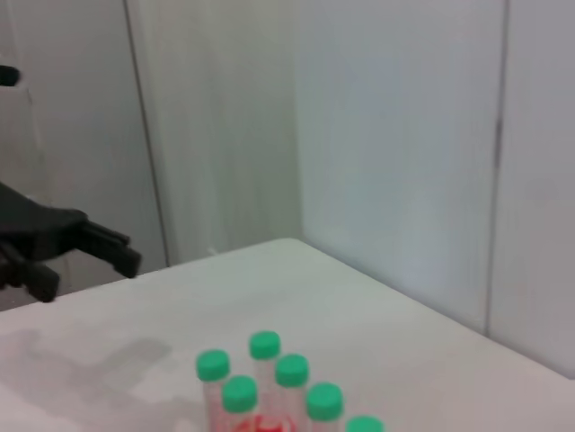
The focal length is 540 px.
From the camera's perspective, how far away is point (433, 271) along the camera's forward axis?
0.66 meters

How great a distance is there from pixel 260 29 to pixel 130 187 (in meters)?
1.09

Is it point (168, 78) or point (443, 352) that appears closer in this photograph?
point (443, 352)

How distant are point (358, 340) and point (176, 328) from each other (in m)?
0.22

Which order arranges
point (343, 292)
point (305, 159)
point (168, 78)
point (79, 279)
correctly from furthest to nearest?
point (79, 279), point (168, 78), point (305, 159), point (343, 292)

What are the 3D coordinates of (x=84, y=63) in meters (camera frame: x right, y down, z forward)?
(-0.730, -0.536, 1.912)

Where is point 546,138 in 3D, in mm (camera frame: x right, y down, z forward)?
(226, -71, 490)

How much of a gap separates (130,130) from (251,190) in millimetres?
855

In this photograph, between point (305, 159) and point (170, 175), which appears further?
point (170, 175)

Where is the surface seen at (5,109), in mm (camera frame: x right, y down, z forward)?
(-963, -362, 1839)

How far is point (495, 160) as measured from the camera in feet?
1.78

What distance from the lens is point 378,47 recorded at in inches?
26.13

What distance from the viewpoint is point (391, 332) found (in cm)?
61.0

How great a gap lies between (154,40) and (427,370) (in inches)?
60.42

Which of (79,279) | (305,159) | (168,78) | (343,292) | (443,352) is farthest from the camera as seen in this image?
(79,279)

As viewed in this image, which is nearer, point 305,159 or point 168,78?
point 305,159

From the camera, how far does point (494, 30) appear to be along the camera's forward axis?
51.7 centimetres

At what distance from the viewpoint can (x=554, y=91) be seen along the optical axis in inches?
18.67

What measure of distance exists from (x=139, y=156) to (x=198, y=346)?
1588mm

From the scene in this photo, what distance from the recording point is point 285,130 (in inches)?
46.22

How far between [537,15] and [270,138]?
2.648 feet

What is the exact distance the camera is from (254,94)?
4.144 feet

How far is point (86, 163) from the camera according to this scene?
1999mm
